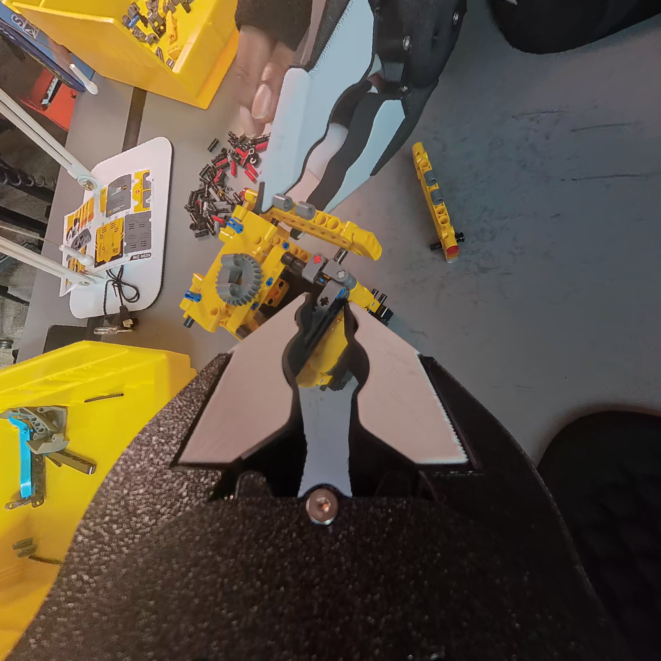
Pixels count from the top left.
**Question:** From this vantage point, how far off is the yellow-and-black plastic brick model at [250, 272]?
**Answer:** The yellow-and-black plastic brick model at [250, 272] sits about 5.7 inches away.

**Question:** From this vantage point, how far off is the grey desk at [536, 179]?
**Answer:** The grey desk at [536, 179] sits about 7.8 inches away.

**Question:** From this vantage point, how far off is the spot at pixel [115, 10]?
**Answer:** The spot at pixel [115, 10] sits about 16.1 inches away.

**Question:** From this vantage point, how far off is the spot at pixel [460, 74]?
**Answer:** The spot at pixel [460, 74] sits about 9.1 inches away.

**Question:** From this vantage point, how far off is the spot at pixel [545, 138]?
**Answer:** The spot at pixel [545, 138] sits about 7.9 inches away.

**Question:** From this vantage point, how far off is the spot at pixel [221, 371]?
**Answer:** The spot at pixel [221, 371] sits about 3.5 inches away.

